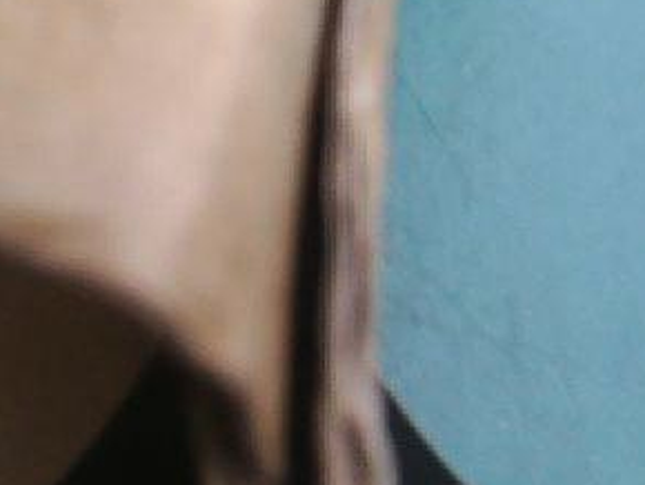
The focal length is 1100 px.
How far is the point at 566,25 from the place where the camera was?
0.27 meters

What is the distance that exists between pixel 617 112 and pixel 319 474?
7.48 inches

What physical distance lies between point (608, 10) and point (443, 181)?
0.06 meters

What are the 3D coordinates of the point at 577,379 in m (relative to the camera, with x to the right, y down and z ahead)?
(0.053, 0.028, 0.243)

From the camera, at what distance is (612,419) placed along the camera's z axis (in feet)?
0.79

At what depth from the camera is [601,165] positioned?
256mm

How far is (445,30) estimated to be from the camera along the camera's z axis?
262mm

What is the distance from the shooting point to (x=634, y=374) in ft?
0.80

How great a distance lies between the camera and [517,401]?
0.24 m

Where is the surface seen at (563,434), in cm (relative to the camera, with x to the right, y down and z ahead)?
(4.9, 3.9, 24.0)

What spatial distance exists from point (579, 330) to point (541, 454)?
0.03 m

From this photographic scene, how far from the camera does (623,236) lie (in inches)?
9.92

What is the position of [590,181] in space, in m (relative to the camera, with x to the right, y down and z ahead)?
(0.060, -0.014, 0.255)

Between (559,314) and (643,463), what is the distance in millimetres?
33

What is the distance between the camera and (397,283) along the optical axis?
245 mm

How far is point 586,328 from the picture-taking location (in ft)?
0.81
